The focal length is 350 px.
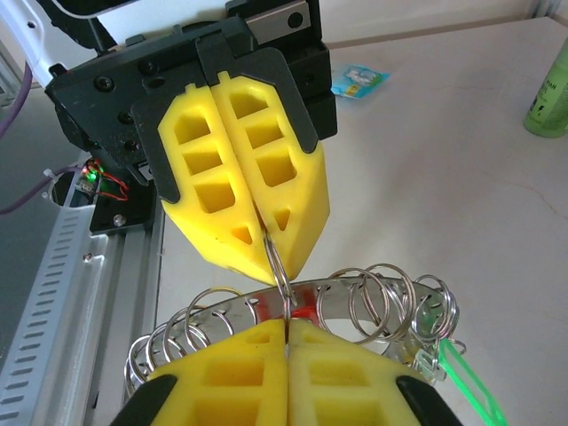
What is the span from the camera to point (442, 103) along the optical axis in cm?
49.9

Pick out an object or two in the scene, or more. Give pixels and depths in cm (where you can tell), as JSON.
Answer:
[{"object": "keyring", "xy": [355, 297]}, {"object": "green bottle", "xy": [552, 93], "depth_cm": 39.8}, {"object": "green tag", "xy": [466, 383]}]

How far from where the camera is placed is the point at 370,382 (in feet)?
0.207

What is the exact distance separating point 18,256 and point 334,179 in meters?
0.365

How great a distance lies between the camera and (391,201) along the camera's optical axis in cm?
38.5

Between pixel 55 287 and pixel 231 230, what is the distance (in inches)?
13.25

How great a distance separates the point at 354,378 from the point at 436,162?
39.8 cm

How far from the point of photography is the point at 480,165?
0.410 meters

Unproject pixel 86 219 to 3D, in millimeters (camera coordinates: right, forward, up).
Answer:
(-230, 407, -8)

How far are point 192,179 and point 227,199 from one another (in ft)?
0.041

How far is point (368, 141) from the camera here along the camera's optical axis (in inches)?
17.97

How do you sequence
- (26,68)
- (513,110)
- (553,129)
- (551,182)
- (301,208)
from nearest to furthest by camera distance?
(301,208), (26,68), (551,182), (553,129), (513,110)

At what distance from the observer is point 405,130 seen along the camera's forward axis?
46.5 centimetres

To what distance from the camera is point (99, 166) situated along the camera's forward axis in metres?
0.411

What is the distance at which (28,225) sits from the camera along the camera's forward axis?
410mm

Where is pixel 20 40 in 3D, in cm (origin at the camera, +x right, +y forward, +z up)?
(-23.2, 30.6, 15.3)

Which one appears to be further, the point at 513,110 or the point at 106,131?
the point at 513,110
